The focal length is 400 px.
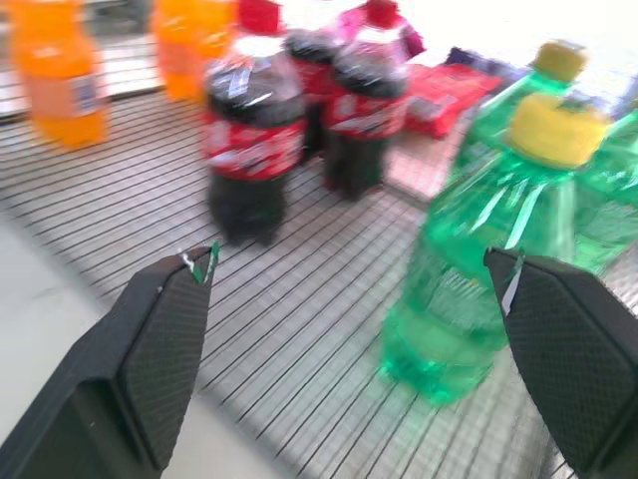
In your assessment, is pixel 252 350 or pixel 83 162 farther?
pixel 83 162

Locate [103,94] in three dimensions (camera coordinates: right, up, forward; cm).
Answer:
(-18.5, 12.6, 34.2)

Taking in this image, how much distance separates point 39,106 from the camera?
1.016 ft

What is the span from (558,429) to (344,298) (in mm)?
200

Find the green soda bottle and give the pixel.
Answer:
[478, 249]

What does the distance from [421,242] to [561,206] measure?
0.179ft

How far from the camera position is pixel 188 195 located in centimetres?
33.2

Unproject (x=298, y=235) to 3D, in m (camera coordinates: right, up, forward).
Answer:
(-0.013, 0.003, 0.317)

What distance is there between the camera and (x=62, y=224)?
0.919ft

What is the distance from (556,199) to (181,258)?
0.130 m

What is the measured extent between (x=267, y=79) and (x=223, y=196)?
3.07 inches

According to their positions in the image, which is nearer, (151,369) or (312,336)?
(151,369)

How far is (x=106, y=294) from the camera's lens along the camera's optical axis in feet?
0.786

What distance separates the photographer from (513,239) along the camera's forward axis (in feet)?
0.472

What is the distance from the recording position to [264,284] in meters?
0.270

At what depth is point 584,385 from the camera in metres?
0.066

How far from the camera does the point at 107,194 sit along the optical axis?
0.315 metres

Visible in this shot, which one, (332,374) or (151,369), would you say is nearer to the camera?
(151,369)
